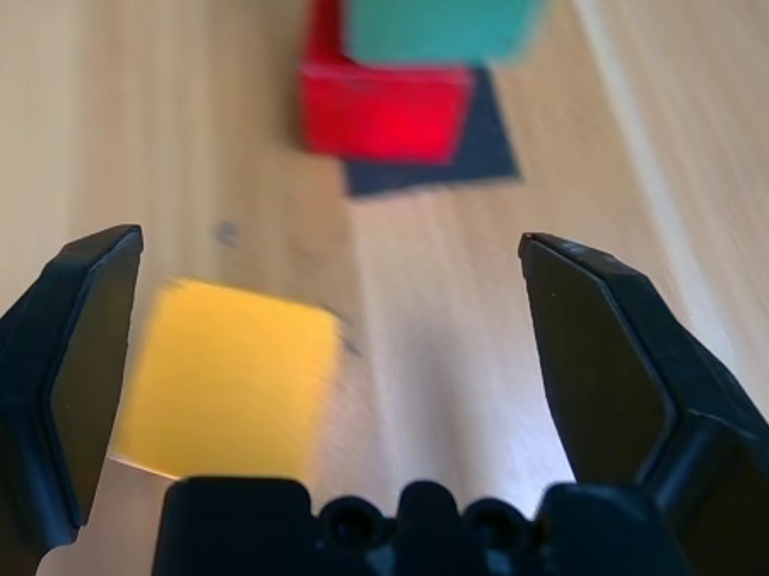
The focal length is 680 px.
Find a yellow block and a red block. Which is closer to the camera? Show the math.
Yellow block: pixel (231, 378), depth ≈ 13.7 cm
Red block: pixel (364, 113), depth ≈ 18.0 cm
Comparison: 13.7 < 18.0
Answer: yellow block
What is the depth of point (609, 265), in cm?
10.3
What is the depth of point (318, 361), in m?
0.14
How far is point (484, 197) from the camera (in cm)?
19.4
